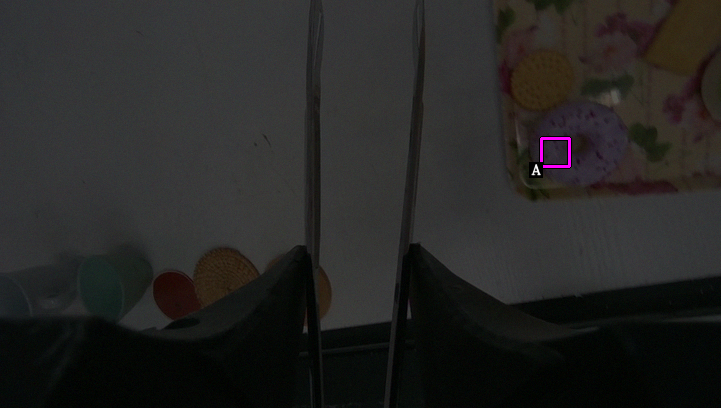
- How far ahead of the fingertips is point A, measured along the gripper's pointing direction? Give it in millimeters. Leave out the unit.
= 136
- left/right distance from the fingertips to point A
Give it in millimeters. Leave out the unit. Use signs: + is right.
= 155
